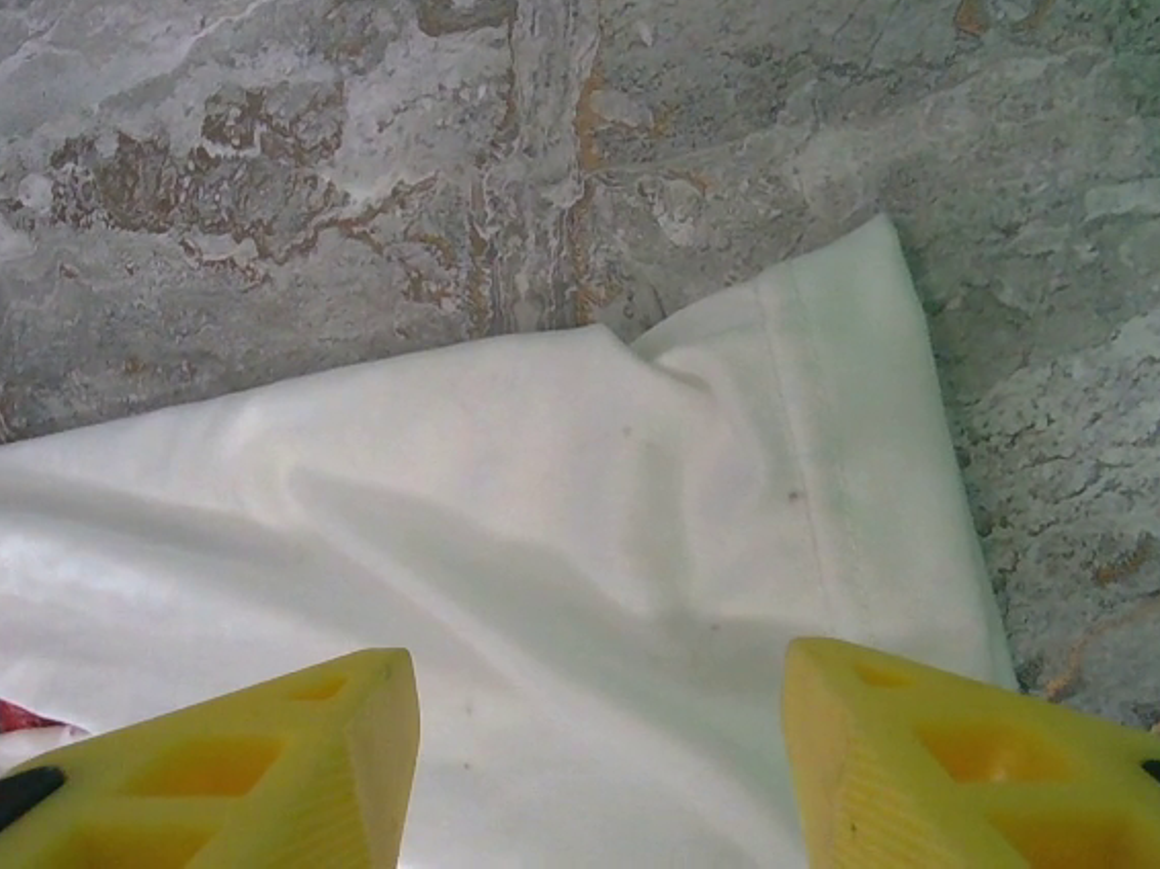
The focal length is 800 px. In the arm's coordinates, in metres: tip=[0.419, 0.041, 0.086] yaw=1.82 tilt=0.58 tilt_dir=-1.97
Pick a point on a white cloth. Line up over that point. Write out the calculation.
White cloth: at (595, 529)
Where the gripper would land: (736, 553)
Gap right in the picture: about -0.034 m
Gap up in the picture: about -0.003 m
Picture right, in the arm's axes = (cos(yaw), sin(yaw)) = (cos(1.82), sin(1.82)) = (-0.247, 0.969)
Picture up, in the arm's axes = (-sin(yaw), cos(yaw)) = (-0.969, -0.247)
Move = gap right * picture right + gap up * picture up = -0.034 * (-0.247, 0.969) + (-0.003) * (-0.969, -0.247) = (0.011, -0.032) m
Goal = tip + move = (0.419, 0.041) + (0.011, -0.032) = (0.430, 0.009) m
Length of the move = sqrt(0.011^2 + (-0.032)^2) = 0.034 m
Lined up already (within 0.02 m)? 0.034 >= 0.02, so no
